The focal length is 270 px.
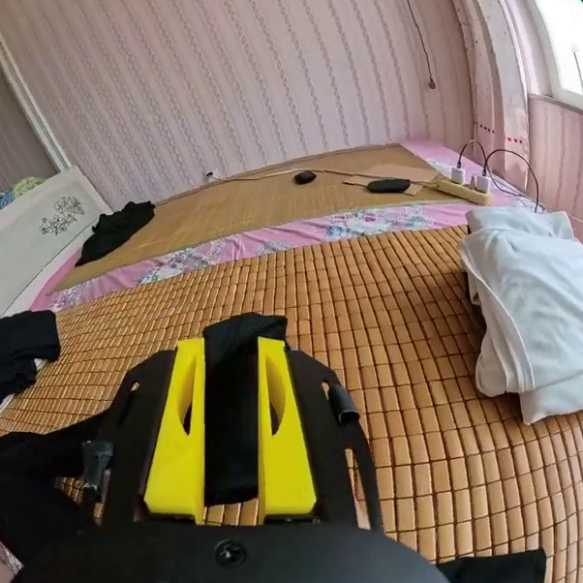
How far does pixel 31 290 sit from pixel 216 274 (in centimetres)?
100.4

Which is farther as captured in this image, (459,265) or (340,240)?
(340,240)

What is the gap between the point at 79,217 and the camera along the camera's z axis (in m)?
1.219

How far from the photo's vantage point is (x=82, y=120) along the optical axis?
3.659 ft

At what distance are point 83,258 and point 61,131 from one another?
902 mm

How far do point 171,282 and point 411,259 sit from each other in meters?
0.572

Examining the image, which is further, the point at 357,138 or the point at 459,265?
the point at 357,138

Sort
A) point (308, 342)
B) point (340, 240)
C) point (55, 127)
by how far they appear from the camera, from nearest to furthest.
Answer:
point (308, 342) < point (340, 240) < point (55, 127)

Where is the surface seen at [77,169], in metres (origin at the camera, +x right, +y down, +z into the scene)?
(-1.239, -0.819, 1.264)

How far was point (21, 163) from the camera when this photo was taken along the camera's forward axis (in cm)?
103.6

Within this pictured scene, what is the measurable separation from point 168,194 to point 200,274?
1.085m

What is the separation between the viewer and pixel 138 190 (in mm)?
1426

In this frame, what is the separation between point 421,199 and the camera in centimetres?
74.3

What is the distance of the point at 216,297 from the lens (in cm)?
56.6

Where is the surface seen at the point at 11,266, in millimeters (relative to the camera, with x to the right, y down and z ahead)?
(-1218, -179, 793)

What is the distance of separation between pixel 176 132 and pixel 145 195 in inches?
17.04

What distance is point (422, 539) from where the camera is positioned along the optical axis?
7.24 inches

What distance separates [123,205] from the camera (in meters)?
1.465

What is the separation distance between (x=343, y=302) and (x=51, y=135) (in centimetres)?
189.3

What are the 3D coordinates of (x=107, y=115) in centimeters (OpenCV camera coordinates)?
(-93.2, -103.7, 113.5)

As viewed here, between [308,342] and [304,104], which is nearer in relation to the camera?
[308,342]

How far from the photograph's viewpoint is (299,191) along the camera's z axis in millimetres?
955

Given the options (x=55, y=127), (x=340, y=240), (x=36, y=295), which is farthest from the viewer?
(x=55, y=127)
